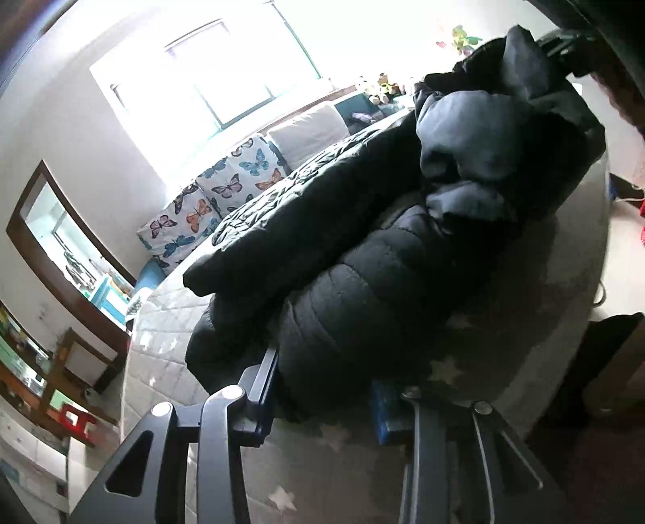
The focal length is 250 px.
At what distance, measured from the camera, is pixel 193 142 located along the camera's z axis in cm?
234.0

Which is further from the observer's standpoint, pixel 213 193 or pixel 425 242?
pixel 213 193

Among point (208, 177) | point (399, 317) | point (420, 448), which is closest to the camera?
point (420, 448)

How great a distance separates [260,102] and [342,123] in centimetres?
125.9

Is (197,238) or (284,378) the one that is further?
(197,238)

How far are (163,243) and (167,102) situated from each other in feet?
6.13

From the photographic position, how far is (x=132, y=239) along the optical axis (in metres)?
2.05

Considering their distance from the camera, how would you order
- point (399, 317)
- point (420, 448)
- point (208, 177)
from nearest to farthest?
point (420, 448), point (399, 317), point (208, 177)

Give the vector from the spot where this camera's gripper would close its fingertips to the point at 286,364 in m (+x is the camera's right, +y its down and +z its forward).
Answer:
(-0.015, 0.000, -0.036)

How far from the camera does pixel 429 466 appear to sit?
0.139 feet

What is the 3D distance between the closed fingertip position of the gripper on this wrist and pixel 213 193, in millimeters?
2175

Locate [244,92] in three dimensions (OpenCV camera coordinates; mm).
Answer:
(-988, -2340, 2374)

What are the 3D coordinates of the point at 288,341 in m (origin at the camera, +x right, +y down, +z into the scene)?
(-0.014, 0.026, 0.098)

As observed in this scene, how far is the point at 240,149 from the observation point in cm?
187.6

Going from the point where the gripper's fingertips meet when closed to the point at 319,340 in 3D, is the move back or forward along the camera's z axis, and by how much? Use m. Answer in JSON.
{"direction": "back", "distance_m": 0.037}

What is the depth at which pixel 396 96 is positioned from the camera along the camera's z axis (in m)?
2.10

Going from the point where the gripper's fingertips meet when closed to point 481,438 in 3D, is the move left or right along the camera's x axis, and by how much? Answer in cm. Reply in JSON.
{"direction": "right", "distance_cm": 4.6}

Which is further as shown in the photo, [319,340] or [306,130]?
[306,130]

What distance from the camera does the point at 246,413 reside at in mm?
68

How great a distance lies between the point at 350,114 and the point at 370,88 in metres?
0.55

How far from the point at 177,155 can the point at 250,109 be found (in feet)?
3.49

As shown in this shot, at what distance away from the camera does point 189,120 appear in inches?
87.17

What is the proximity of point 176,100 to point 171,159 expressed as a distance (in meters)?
0.79

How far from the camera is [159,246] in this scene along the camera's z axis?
182.2 centimetres

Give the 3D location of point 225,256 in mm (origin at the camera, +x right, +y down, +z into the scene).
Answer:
(-49, -10, 117)

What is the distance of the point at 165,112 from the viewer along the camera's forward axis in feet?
6.59

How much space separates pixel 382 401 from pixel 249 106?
3.38 metres
